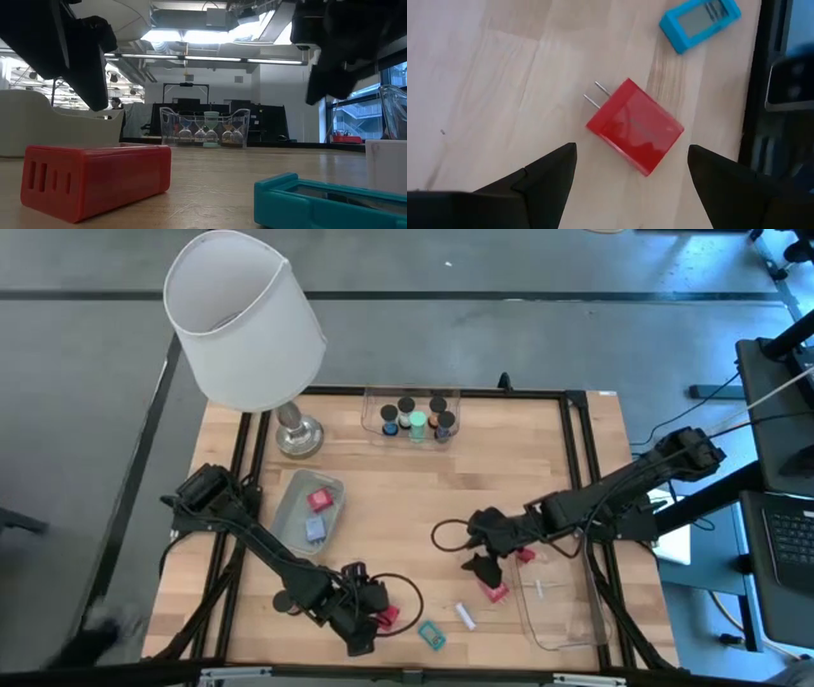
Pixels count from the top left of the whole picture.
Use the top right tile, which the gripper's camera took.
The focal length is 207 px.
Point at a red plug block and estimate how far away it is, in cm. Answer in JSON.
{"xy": [635, 126], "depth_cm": 14.2}
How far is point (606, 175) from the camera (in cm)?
16.2
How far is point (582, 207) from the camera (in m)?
0.157
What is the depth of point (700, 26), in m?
0.174
